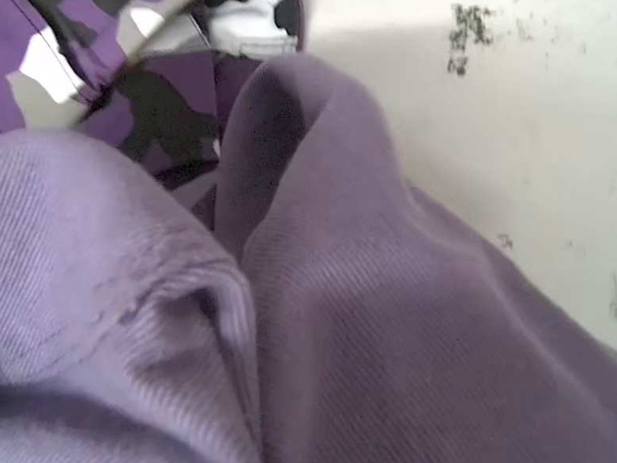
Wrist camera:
> Using depth, how far is the spot at [52, 186] from the spot at [554, 268] (millimeters)? Roughly is fine. Just the number.
252
> Using depth, how far is the spot at [396, 27] from the spot at [92, 326] (millimeters)? Roughly is fine. Just the number.
294
> Using depth, how far is the spot at [114, 344] from the spot at [389, 62] (millimeters)? Roughly is fine. Just the number.
277
> Need the farther of the spot at [396, 27] and the spot at [52, 186] from the camera.
spot at [396, 27]
> Which is closer to where the photo was taken from, the spot at [114, 344] or the spot at [389, 62]?
spot at [114, 344]
> depth of the spot at [109, 162]
[millimeters] Roughly is fine. Just the number.
101
